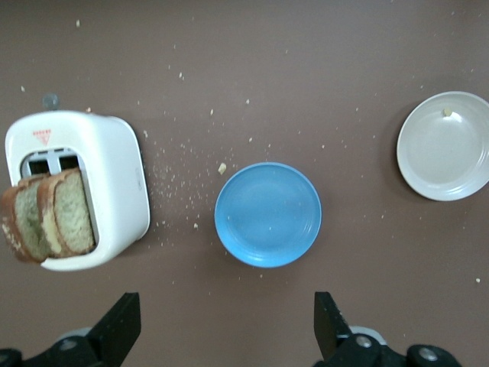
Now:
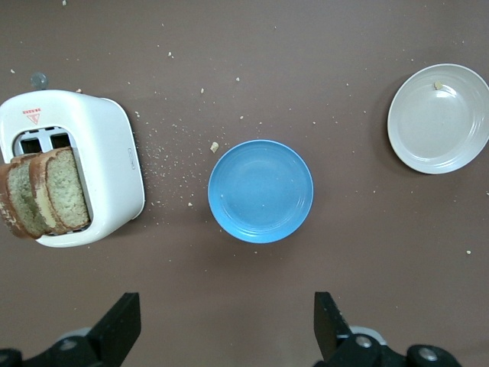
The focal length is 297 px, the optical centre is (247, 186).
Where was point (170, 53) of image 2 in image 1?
[181, 75]
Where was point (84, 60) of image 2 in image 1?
[94, 79]
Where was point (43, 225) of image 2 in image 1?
[48, 250]
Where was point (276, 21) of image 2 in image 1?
[287, 46]
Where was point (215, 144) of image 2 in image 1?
[222, 165]
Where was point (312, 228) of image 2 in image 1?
[319, 253]
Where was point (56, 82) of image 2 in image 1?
[66, 102]
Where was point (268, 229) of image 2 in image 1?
[274, 253]
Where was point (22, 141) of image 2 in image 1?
[30, 162]
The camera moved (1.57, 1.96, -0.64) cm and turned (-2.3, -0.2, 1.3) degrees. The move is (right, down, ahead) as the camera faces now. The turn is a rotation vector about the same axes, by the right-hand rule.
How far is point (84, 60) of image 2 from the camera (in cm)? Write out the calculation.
In image 1: (94, 79)
Lens distortion: small
Without the rotation = (94, 79) rotated by (2.3, 0.2, -1.3) degrees = (90, 69)
Disparity in y = 69 - 60 = 9 px, too small to triangulate
Depth by eye ~ 53.6 cm
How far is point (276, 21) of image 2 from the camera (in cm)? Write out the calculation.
In image 1: (287, 46)
Lens distortion: small
Without the rotation = (287, 46) rotated by (2.3, 0.2, -1.3) degrees = (285, 30)
Disparity in x = 285 - 276 = 9 px, too small to triangulate
Depth by eye ~ 52.9 cm
